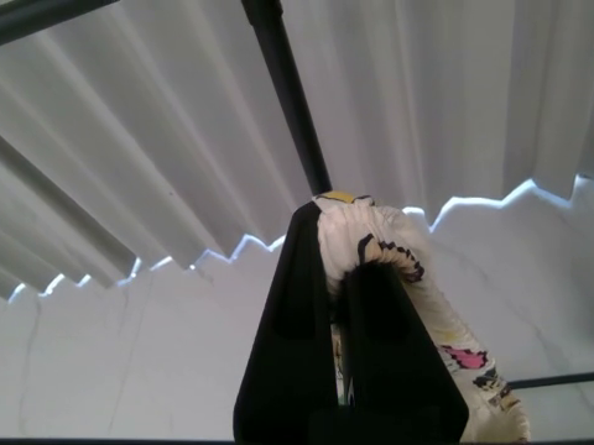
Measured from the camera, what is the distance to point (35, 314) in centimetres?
166.8

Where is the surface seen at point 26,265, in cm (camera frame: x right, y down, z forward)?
(-110.1, 17.4, 161.7)

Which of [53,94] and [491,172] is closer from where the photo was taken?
[53,94]

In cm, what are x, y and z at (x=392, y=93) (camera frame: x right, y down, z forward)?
(24.3, -32.8, 102.2)

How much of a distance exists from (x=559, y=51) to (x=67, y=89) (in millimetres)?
1242

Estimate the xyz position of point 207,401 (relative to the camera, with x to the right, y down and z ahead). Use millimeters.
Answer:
(-277, 554, 1244)

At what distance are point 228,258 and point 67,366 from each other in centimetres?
71.4

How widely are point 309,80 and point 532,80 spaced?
566 mm

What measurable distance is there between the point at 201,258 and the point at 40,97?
775mm

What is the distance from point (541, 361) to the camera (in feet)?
3.423

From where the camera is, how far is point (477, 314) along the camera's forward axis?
1169 millimetres

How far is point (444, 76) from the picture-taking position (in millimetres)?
983

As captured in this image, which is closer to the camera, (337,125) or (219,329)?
(337,125)

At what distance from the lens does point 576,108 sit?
3.532 ft

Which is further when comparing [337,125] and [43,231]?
[43,231]

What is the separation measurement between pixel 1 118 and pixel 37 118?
0.350ft

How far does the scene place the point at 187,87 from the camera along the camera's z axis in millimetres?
1009

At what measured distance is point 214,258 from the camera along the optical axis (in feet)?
5.129

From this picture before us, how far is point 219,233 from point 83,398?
0.739m

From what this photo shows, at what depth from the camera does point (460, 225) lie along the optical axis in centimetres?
135.0

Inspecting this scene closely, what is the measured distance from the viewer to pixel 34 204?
131.5cm
